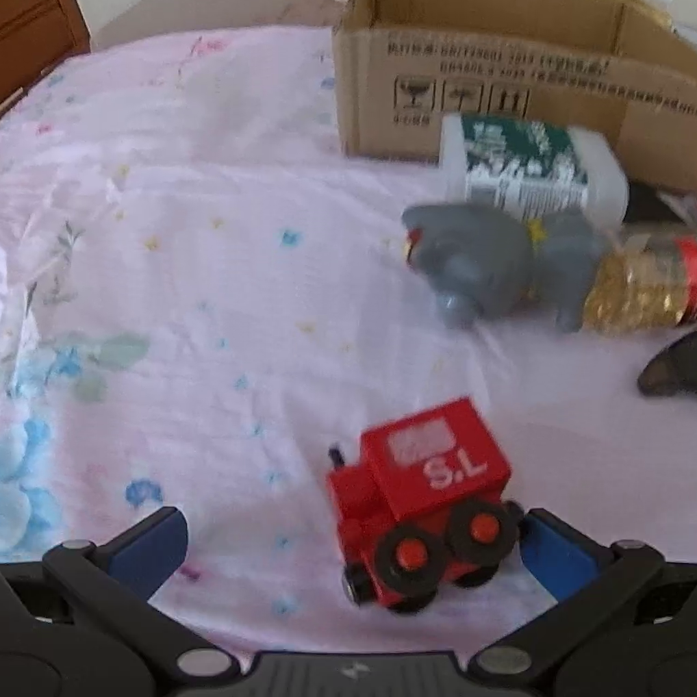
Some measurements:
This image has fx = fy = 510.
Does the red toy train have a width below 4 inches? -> yes
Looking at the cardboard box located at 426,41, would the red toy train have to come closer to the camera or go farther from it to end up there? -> farther
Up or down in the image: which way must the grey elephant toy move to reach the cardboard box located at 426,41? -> up
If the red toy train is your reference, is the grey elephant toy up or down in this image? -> up
